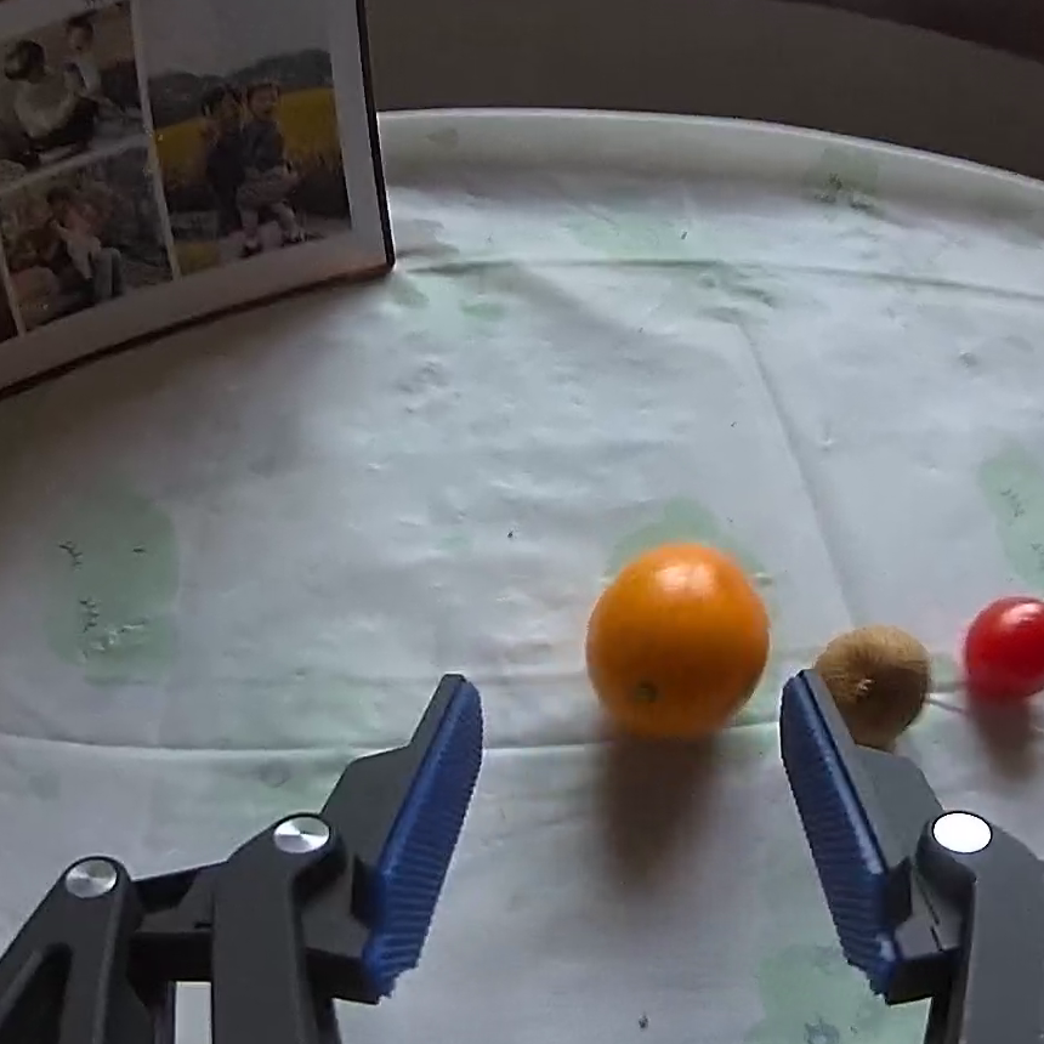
[request] Which arrow key, left or right, moves a cursor on this image from the round orange fruit at (679, 640) toward the small red tomato at (1016, 648)?
[A] right
[B] left
[reply] A
[request] Which way should the clipped photo collage board at (45, 185) be pushed to move it toward the middle of the photo, right or left?
[A] left
[B] right
[reply] B
[request] Suppose someone exchanges the positions of the small red tomato at (1016, 648) and the round orange fruit at (679, 640); where would the round orange fruit at (679, 640) sit relative to the small red tomato at (1016, 648) in the photo, left or right?
[A] right
[B] left
[reply] A
